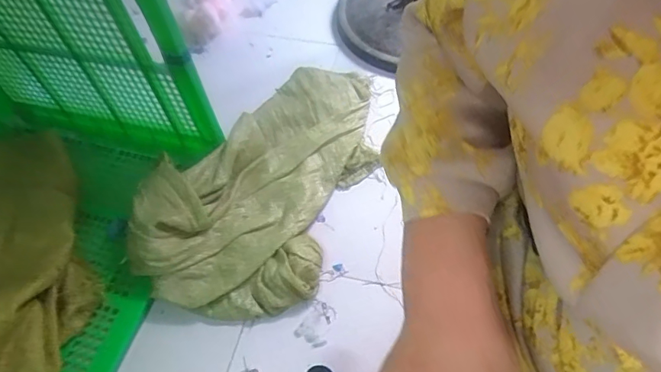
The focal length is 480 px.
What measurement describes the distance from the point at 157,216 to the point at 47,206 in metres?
0.241

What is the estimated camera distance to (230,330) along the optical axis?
0.842 m

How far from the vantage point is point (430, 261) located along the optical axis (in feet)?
0.903

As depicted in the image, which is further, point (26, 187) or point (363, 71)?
point (363, 71)

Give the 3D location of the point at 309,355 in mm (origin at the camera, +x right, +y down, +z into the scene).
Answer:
(-36, 291, 814)

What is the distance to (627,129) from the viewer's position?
185mm

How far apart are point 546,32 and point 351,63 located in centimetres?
101.4

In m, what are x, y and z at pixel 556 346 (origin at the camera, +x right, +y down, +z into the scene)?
(0.141, 0.100, 0.297)

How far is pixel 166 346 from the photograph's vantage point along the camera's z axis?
837 mm

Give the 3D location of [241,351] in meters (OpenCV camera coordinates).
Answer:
(-0.154, 0.285, 0.821)

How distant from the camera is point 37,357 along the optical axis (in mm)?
774

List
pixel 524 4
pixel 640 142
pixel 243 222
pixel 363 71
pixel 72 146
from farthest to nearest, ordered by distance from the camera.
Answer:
pixel 363 71 > pixel 72 146 > pixel 243 222 > pixel 524 4 > pixel 640 142

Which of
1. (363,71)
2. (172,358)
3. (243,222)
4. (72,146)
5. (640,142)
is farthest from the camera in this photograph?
(363,71)

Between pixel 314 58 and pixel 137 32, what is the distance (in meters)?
0.491

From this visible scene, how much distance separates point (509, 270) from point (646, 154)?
0.168 m

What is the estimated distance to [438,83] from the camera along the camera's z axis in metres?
0.318

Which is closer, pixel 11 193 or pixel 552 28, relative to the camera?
pixel 552 28

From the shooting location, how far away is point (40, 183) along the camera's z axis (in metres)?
0.939

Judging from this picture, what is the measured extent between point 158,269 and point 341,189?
38.2 cm

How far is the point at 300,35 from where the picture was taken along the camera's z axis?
1326mm

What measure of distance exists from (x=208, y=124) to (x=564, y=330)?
33.12 inches

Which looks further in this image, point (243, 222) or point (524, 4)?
point (243, 222)

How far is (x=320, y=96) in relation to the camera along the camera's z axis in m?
1.075
